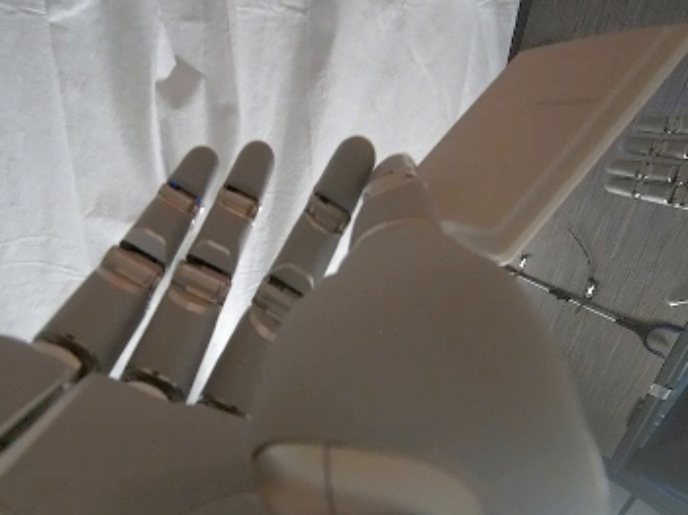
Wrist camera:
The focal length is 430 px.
> Find the depth of the spot at pixel 12,49.
Roughly 42.4 centimeters.
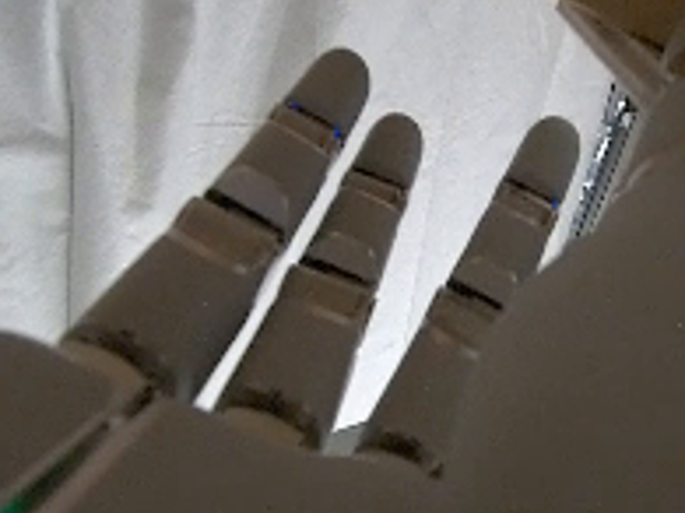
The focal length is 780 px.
> Find the depth of the spot at pixel 40,40.
Roughly 72.0 centimeters.
